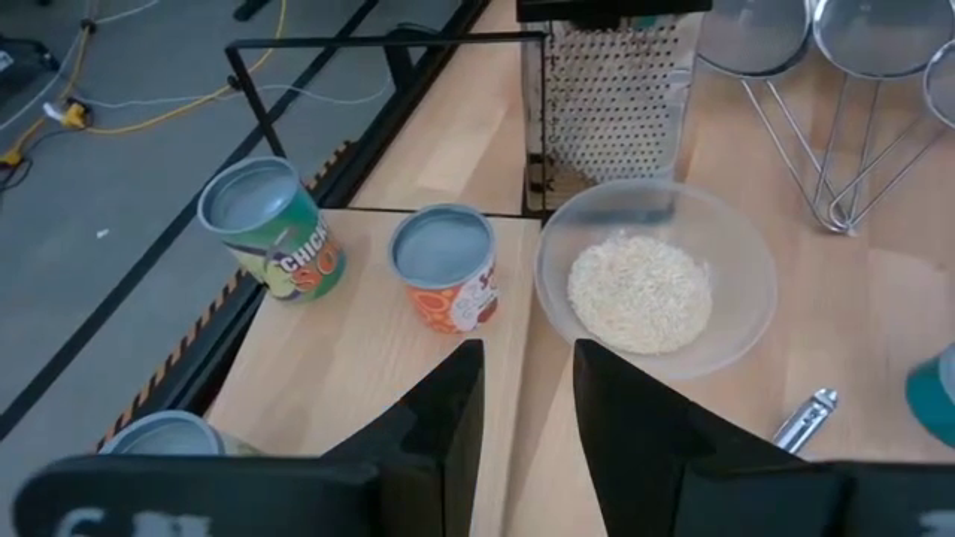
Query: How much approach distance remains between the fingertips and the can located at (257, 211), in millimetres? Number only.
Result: 204
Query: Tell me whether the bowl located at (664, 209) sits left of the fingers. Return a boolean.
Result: false
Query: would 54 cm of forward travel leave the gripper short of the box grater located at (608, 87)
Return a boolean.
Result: false
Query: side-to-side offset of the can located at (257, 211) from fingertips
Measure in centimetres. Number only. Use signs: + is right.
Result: -15.4
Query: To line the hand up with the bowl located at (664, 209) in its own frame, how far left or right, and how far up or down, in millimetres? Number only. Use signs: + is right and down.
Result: [132, 27]
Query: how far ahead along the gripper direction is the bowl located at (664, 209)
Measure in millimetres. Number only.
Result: 275
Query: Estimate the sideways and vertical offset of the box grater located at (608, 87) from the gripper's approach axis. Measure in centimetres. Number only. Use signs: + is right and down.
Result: [7.2, -6.2]
